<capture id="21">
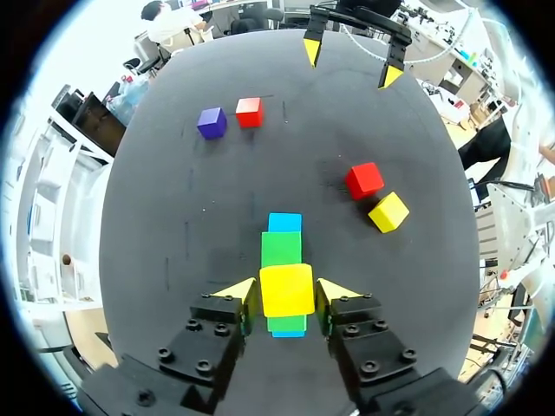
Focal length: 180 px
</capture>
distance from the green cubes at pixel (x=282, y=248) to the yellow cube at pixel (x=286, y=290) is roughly 1.7 inches
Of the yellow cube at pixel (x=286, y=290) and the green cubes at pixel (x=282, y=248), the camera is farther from the green cubes.
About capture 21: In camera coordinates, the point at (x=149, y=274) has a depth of 7.4 inches.
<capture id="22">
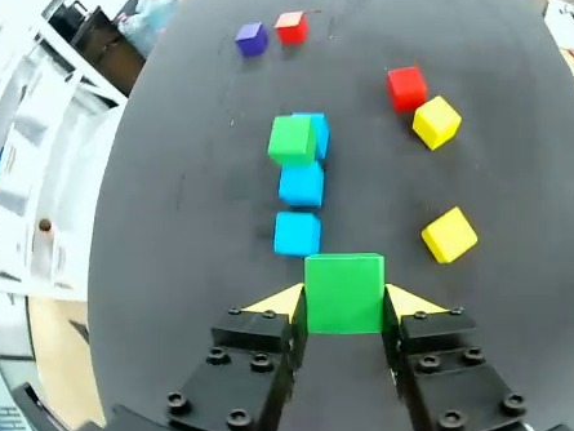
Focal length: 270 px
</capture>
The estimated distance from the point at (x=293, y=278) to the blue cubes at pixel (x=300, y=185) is 3.2 inches.
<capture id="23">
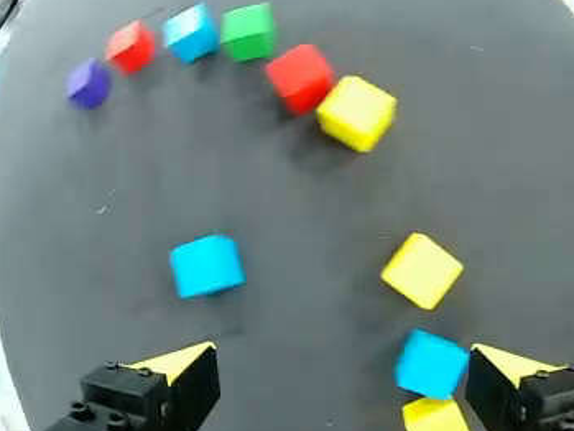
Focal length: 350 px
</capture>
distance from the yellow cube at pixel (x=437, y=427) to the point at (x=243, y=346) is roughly 5.2 inches
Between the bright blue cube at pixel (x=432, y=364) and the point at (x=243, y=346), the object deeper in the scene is the point at (x=243, y=346).
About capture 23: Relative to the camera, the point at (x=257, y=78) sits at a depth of 9.7 inches.
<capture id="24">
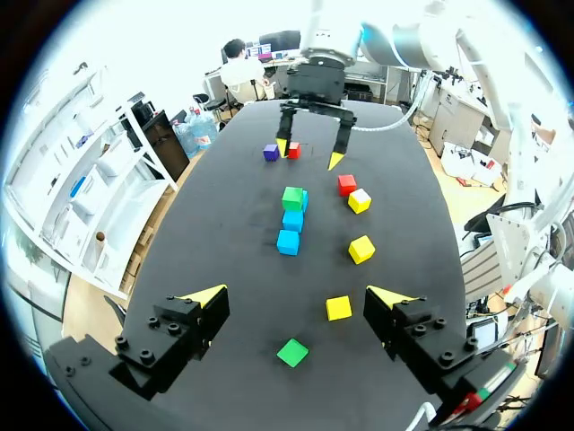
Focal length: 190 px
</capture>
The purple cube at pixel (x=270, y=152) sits 17.5 inches from the camera.
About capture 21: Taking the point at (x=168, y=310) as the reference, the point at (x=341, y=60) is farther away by 4.2 inches.
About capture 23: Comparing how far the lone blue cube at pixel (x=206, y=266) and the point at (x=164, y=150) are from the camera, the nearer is the lone blue cube at pixel (x=206, y=266).
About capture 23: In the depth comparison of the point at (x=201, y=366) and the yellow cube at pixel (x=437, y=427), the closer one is the point at (x=201, y=366).
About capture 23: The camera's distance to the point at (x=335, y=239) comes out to 8.5 inches.
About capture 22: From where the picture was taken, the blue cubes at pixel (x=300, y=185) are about 8.7 inches away.
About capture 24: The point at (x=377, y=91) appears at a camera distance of 88.0 inches.
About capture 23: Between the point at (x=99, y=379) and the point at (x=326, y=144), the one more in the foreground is the point at (x=99, y=379).
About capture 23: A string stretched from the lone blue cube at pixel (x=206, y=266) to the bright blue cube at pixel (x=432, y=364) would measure 5.5 inches.
